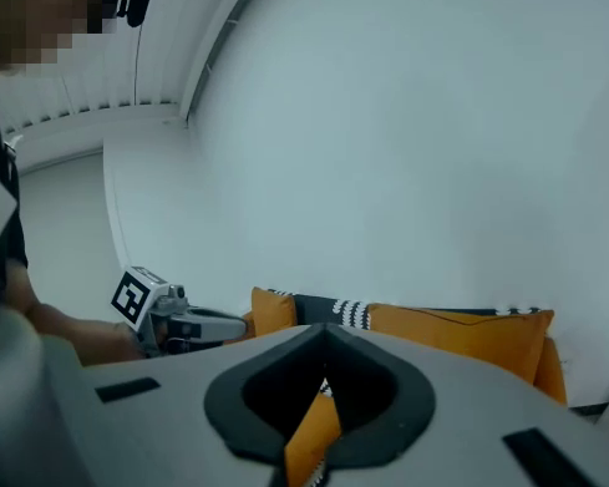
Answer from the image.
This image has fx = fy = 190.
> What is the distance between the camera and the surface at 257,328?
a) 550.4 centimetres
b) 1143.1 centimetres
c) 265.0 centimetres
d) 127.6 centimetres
d
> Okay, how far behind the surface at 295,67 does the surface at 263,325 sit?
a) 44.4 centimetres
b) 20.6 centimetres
a
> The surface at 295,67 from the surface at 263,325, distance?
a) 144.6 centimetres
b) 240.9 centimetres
a
